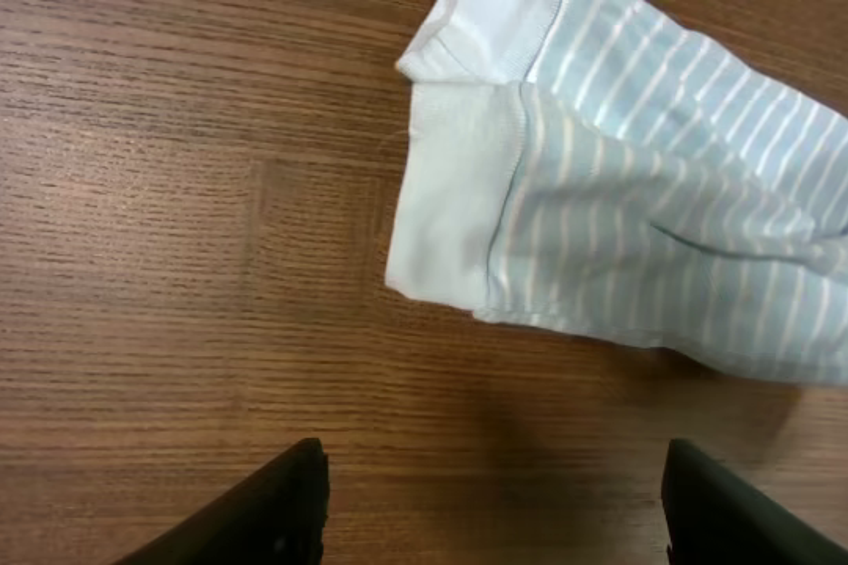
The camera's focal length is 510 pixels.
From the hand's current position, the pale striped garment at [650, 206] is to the right.
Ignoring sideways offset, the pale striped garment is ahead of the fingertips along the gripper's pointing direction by 109 mm.
